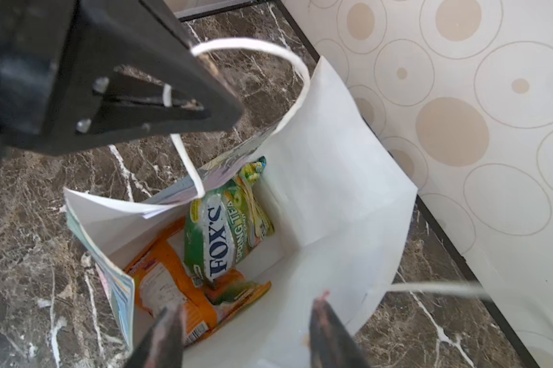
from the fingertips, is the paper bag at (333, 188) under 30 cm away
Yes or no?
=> yes
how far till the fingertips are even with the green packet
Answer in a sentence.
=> The along-axis distance from the fingertips to the green packet works out to 19.8 cm.
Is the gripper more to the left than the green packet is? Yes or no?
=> no
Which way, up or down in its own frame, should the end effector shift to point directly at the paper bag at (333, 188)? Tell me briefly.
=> Shift down.
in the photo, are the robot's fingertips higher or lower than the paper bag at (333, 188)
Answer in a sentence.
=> In the photo, the robot's fingertips appear lower than the paper bag at (333, 188).
